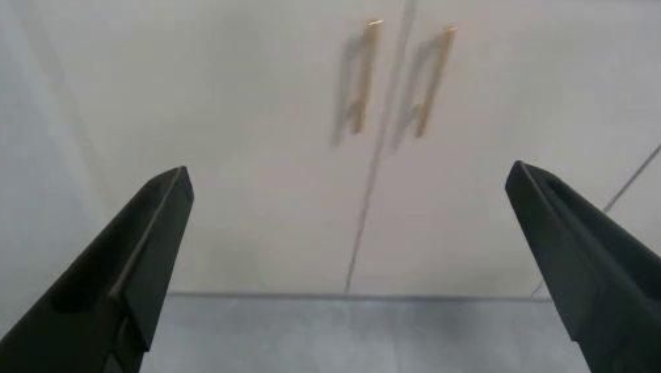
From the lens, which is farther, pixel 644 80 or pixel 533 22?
pixel 644 80

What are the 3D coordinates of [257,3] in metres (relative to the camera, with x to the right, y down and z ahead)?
(-0.077, -0.193, 0.447)

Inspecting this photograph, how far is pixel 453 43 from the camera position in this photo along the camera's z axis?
0.495m

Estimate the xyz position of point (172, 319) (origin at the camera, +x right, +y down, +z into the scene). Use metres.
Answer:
(-0.353, 0.298, 0.918)

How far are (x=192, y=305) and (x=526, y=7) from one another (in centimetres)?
85.7

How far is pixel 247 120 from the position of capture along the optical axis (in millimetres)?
556

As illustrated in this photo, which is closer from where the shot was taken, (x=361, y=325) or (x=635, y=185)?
(x=635, y=185)

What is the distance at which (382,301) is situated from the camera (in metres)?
1.008

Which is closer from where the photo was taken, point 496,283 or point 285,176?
point 285,176

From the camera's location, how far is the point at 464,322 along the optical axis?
99.8cm

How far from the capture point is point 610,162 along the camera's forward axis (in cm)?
65.7

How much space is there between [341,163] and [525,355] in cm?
69.7

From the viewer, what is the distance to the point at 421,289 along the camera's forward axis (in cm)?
90.4

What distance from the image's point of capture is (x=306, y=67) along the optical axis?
0.505 m

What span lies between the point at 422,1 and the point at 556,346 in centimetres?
90.3

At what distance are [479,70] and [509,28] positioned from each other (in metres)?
0.057

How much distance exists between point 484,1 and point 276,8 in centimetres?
22.5

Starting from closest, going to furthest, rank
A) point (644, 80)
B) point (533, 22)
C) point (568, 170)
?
point (533, 22) → point (644, 80) → point (568, 170)

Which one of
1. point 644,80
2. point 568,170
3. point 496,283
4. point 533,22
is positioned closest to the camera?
point 533,22

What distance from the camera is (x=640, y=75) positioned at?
21.36 inches

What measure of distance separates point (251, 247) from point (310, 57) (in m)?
0.387

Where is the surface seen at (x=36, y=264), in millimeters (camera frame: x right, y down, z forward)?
(-375, 99, 517)

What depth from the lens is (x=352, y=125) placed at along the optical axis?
0.572 meters
